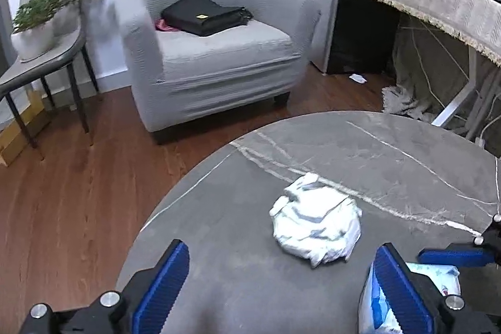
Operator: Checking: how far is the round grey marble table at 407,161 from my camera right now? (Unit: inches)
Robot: 10.5 inches
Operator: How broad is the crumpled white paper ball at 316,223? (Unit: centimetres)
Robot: 6.4 centimetres
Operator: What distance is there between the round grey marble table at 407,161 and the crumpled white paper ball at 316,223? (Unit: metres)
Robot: 0.151 metres
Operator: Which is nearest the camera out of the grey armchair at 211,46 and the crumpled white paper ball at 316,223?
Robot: the crumpled white paper ball
